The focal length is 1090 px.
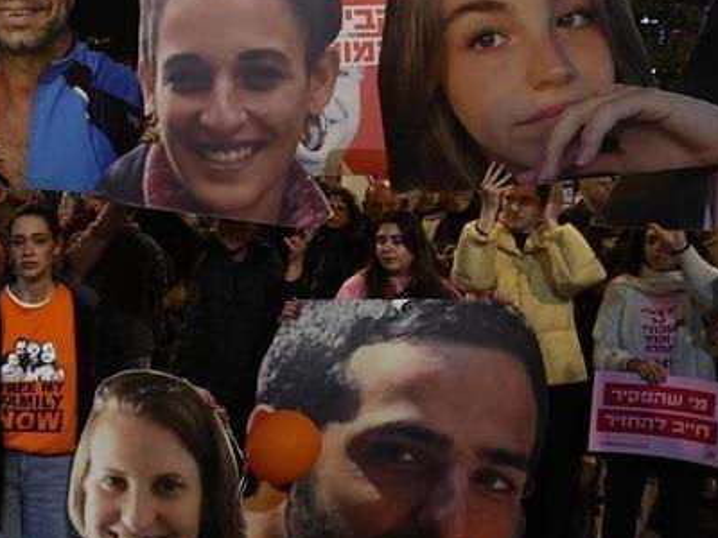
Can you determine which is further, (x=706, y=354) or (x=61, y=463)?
(x=706, y=354)

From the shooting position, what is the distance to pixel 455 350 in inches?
171

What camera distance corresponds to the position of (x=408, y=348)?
427 centimetres

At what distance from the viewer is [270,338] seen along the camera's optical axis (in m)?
4.91

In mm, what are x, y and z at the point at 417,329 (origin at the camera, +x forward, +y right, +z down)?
(4276, 202, 227)

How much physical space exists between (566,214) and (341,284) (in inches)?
110

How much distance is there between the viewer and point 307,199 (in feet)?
13.7

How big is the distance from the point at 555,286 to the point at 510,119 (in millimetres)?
2186

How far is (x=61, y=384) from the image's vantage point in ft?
14.2

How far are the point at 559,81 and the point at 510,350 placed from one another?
105 cm

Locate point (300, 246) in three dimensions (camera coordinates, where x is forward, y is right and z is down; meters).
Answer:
(5.51, -0.30, -0.11)

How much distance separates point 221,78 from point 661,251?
318cm

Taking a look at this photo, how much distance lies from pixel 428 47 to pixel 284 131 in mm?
650

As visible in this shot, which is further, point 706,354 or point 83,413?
point 706,354

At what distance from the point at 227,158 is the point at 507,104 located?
1064mm

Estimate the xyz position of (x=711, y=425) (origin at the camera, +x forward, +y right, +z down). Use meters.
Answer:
(6.03, 1.72, 0.79)

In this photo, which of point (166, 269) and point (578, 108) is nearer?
point (578, 108)

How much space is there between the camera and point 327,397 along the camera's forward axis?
423 cm

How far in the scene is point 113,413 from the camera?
3.77m

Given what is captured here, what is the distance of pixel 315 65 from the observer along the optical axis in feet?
13.7

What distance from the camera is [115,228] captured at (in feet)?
15.9
